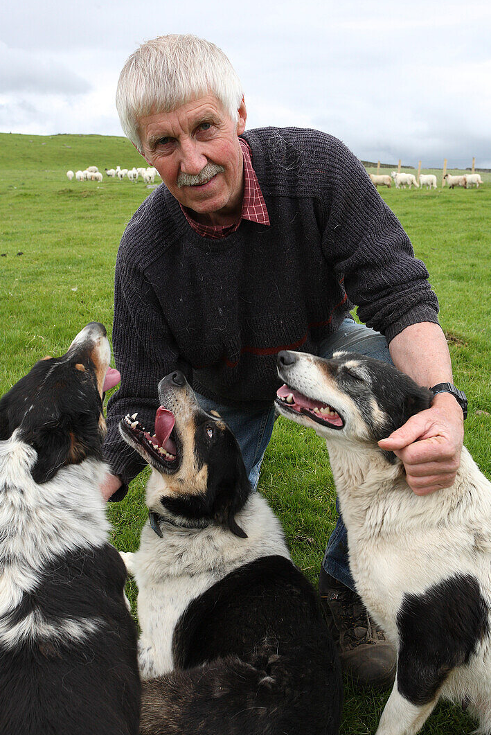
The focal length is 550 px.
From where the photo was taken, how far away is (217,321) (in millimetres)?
3517

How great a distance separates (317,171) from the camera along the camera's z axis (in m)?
3.31

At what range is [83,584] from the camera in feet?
7.99

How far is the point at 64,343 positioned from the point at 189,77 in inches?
206

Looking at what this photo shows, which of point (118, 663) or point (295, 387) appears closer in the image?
point (118, 663)

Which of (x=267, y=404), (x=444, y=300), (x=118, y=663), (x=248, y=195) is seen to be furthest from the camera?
(x=444, y=300)

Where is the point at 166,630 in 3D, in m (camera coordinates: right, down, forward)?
(-0.46, 1.53, 3.20)

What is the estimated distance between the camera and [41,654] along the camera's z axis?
85.0 inches

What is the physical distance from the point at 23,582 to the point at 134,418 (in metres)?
1.32

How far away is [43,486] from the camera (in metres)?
2.51

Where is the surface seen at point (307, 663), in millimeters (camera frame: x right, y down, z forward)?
(305, 1446, 2685)

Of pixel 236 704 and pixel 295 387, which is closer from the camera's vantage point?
pixel 236 704

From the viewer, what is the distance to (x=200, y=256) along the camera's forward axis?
340cm

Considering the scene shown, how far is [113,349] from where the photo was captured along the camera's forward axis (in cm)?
387

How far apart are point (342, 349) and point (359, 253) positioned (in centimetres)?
87

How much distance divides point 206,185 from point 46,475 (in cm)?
178

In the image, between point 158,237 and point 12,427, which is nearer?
point 12,427

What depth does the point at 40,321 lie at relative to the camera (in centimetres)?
837

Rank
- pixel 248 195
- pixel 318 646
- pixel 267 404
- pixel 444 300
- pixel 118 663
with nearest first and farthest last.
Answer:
1. pixel 118 663
2. pixel 318 646
3. pixel 248 195
4. pixel 267 404
5. pixel 444 300

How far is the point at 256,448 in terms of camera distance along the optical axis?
14.9 ft

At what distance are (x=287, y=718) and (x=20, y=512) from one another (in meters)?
1.51

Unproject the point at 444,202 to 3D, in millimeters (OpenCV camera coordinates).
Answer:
(8818, -7287, 24283)

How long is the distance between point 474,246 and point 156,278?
1357 centimetres
